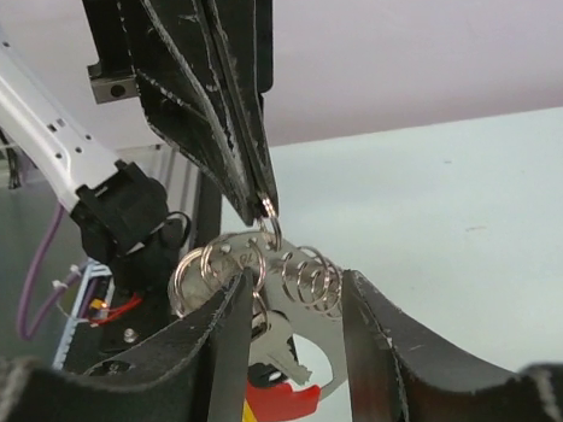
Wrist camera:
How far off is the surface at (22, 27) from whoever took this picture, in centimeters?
about 68.2 cm
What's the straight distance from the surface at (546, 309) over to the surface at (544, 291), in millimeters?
about 24 mm
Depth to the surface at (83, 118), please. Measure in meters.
about 0.776 m
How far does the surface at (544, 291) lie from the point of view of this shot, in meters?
about 0.475 m
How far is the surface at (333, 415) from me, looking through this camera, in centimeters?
about 40.8 cm
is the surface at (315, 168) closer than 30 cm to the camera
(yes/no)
no
